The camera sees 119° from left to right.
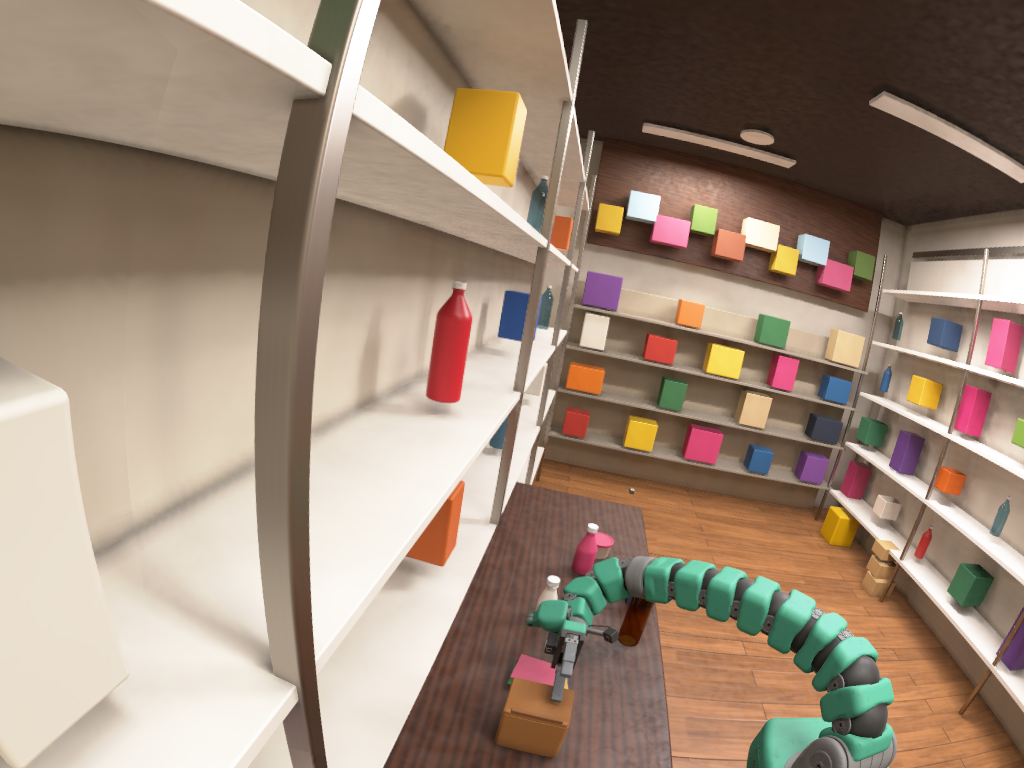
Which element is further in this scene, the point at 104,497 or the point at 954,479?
the point at 954,479

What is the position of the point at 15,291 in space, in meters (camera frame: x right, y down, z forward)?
(-0.468, -0.087, 0.290)

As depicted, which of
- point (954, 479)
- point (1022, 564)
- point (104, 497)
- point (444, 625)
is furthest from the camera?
point (954, 479)

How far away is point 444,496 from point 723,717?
6.699 ft

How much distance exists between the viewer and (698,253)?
13.880ft

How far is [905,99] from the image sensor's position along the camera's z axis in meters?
1.745

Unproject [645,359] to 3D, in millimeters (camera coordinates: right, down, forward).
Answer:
(1217, -223, 4388)

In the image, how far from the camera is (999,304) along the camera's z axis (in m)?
2.144

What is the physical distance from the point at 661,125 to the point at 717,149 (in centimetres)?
62.0

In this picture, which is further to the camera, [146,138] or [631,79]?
[631,79]

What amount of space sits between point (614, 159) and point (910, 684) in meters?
4.754

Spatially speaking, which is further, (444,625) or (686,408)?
(686,408)

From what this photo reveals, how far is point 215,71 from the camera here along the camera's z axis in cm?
20.3

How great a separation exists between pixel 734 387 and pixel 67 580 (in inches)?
192.50

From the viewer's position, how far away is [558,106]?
1.473 meters

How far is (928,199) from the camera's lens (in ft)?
9.577

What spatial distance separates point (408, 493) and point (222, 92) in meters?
0.666

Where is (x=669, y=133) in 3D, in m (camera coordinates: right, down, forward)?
(1.263, -2.009, 3.474)

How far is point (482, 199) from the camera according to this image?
0.676 metres

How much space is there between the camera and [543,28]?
93.6 centimetres

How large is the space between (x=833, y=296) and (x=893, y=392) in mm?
1109

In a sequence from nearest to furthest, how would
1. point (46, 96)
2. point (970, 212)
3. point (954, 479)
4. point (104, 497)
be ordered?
point (46, 96) → point (104, 497) → point (954, 479) → point (970, 212)

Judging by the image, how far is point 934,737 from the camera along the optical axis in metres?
1.440
